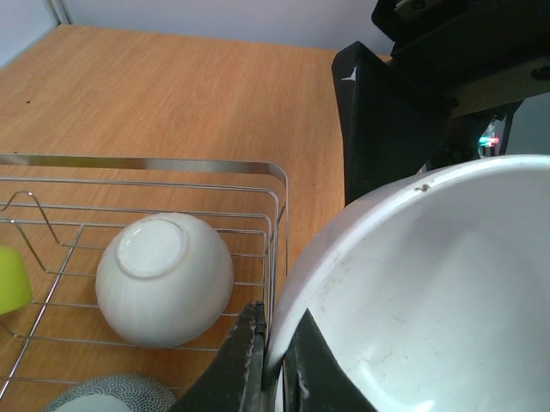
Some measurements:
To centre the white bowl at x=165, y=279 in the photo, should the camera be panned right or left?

left

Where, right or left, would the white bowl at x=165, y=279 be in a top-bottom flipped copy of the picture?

left

